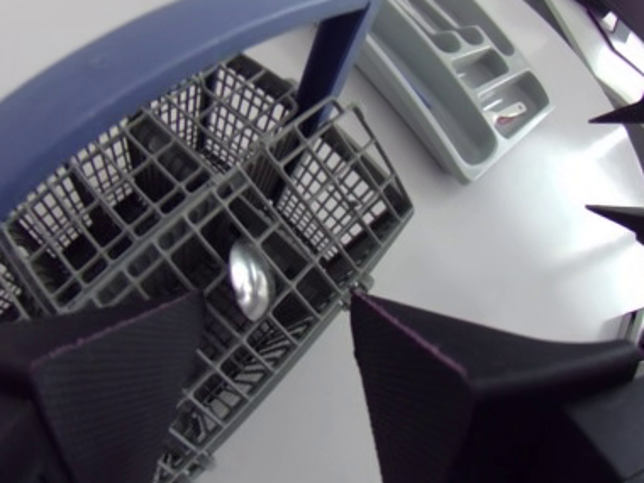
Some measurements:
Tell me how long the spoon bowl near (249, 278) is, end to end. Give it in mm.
31
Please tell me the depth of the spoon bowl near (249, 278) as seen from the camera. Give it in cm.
14.0
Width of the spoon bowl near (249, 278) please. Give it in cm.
1.7
